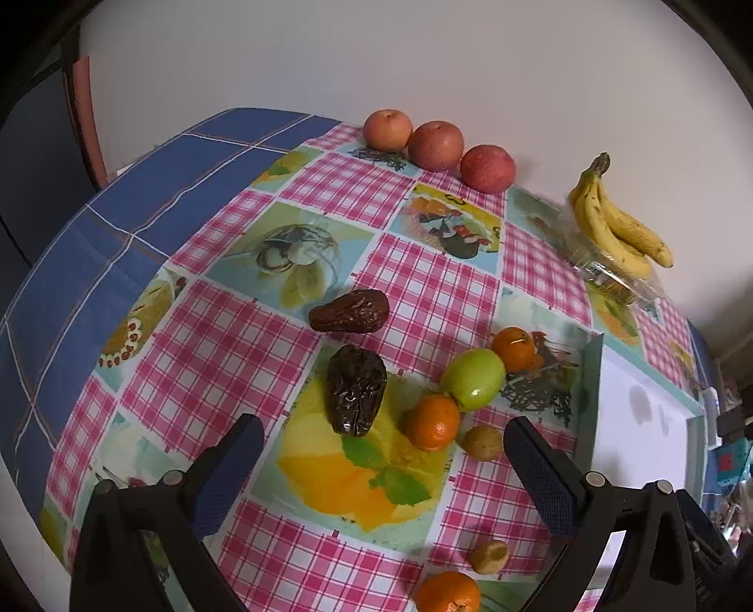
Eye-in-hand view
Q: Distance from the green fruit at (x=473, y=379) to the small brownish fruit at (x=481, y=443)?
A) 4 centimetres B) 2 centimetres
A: A
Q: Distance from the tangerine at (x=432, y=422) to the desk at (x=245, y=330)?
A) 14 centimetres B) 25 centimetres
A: A
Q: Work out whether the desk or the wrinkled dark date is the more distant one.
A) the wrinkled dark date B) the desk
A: B
